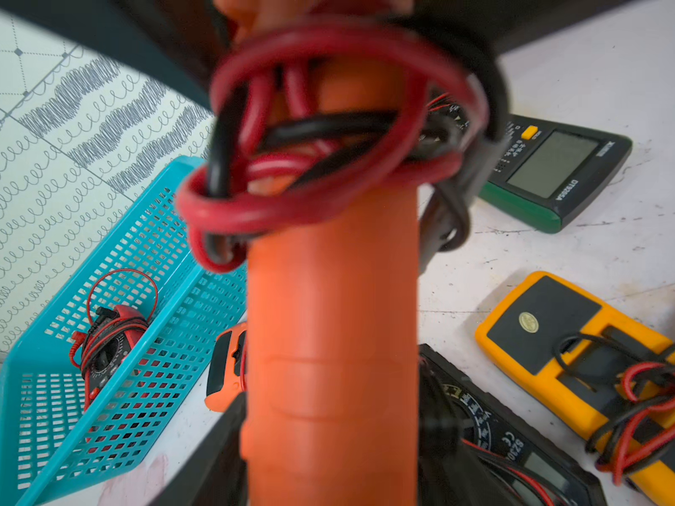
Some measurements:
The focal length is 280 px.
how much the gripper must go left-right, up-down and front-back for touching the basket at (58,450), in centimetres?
Getting the fingertips onto the basket at (58,450) requires moving 22.3 centimetres left, 15.7 centimetres down and 7.5 centimetres forward.
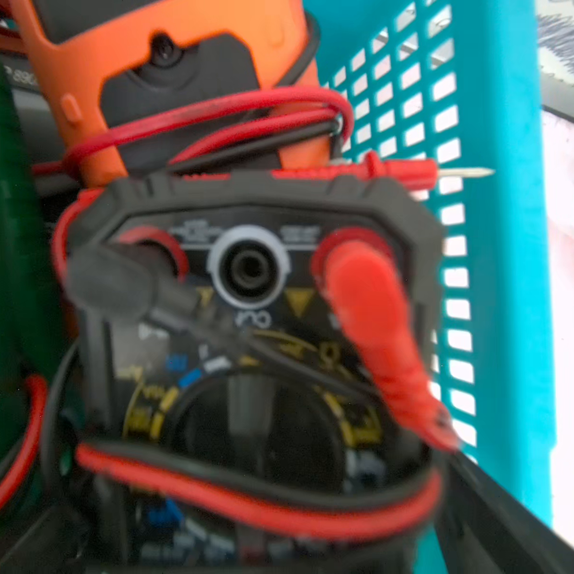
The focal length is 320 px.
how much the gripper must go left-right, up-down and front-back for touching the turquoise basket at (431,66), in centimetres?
Getting the fingertips onto the turquoise basket at (431,66) requires moving 5.8 centimetres right, 10.0 centimetres up and 7.7 centimetres forward.
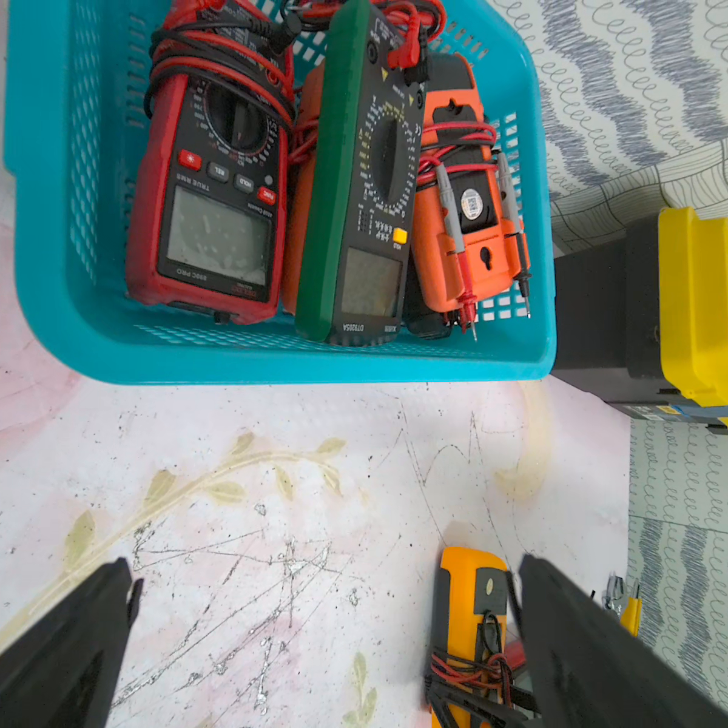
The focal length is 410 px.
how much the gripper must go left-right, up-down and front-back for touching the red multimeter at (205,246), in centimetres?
Getting the fingertips onto the red multimeter at (205,246) requires moving 6.3 centimetres left, 3.8 centimetres up and 15.4 centimetres forward.
